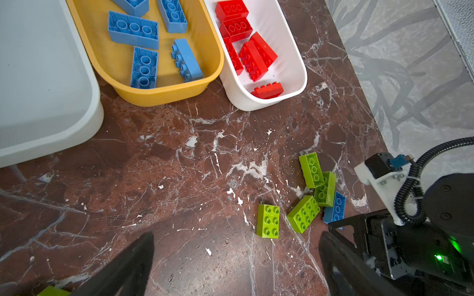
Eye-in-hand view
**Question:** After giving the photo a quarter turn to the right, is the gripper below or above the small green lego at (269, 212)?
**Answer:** Above

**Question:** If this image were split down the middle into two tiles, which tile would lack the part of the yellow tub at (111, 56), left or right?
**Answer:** Right

